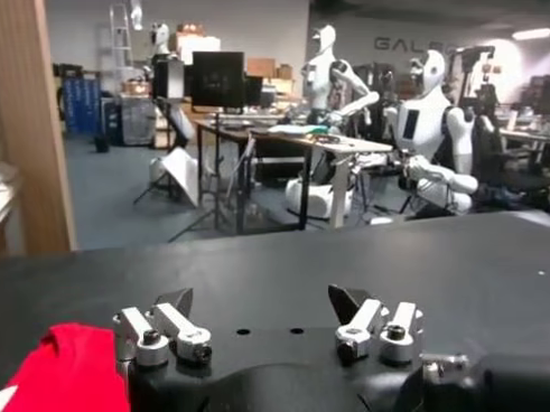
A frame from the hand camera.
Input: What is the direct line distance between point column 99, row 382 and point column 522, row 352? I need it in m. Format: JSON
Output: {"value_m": 0.44}
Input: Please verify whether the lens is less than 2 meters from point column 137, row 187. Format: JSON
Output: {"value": false}
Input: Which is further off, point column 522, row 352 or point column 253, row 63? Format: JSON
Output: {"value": "point column 253, row 63"}
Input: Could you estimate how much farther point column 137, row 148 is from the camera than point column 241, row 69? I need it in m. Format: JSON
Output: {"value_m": 3.54}
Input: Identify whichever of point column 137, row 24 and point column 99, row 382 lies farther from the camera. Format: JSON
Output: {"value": "point column 137, row 24"}
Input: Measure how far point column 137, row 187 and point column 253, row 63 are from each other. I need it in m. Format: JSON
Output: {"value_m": 4.04}
